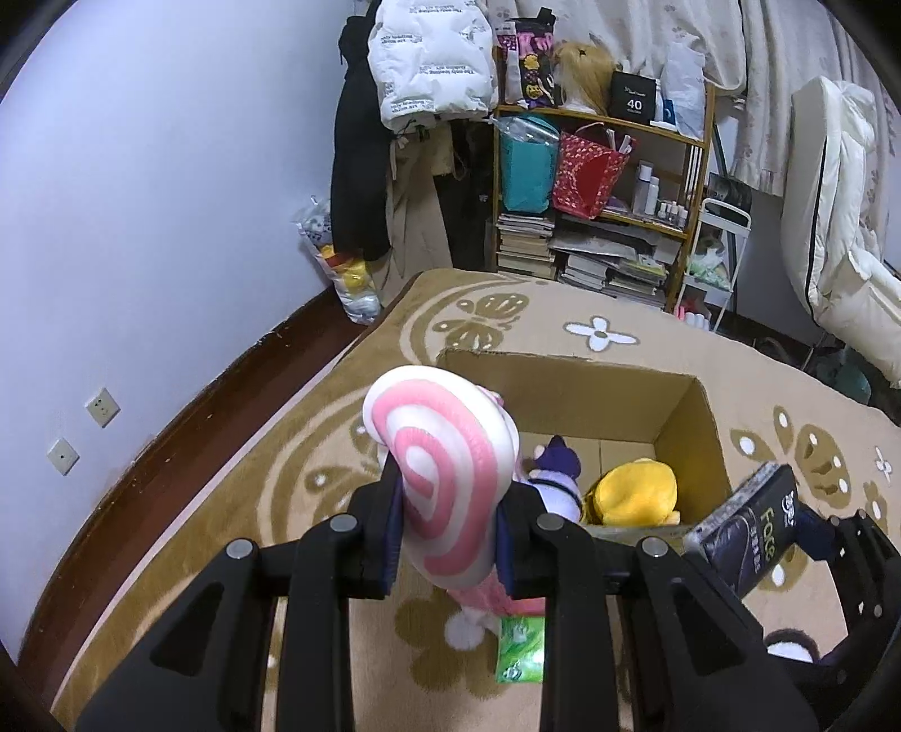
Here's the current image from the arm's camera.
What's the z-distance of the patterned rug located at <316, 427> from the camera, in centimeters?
Estimated at 39.6 centimeters.
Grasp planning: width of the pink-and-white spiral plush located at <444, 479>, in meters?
It measures about 0.036 meters.
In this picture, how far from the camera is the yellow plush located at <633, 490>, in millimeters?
About 254 millimeters.
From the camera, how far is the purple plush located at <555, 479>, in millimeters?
The purple plush located at <555, 479> sits about 264 millimeters away.
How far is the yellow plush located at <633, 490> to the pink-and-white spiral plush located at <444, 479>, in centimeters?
I get 24.1 centimeters.
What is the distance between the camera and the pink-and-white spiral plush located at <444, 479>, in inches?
Approximately 3.6 inches.
